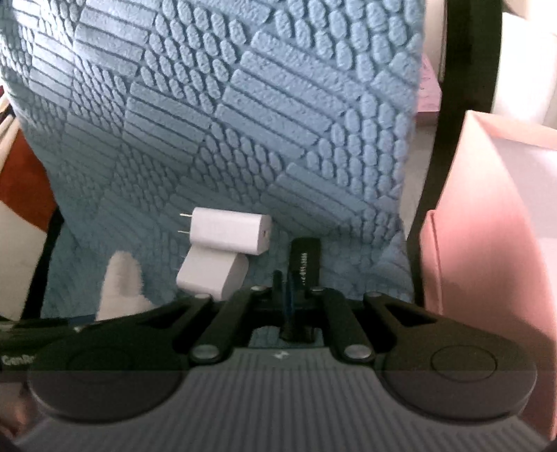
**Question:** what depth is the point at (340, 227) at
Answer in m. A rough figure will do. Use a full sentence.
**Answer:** Measured from the camera, the point at (340, 227) is 0.21 m away.

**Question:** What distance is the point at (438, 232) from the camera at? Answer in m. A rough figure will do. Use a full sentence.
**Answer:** From the viewpoint of this photo, the point at (438, 232) is 0.15 m away.

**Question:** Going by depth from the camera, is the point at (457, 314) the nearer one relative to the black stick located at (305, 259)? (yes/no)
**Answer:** yes

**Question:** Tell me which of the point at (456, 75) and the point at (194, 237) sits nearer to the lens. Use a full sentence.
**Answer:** Comparing how far the point at (456, 75) and the point at (194, 237) are from the camera, the nearer is the point at (456, 75).

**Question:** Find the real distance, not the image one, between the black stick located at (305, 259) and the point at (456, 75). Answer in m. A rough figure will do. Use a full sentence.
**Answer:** Measured in 3D, the distance from the black stick located at (305, 259) to the point at (456, 75) is 0.17 m.

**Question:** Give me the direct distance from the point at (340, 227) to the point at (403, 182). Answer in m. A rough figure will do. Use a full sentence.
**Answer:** Measured point to point, the point at (340, 227) and the point at (403, 182) are 0.07 m apart.

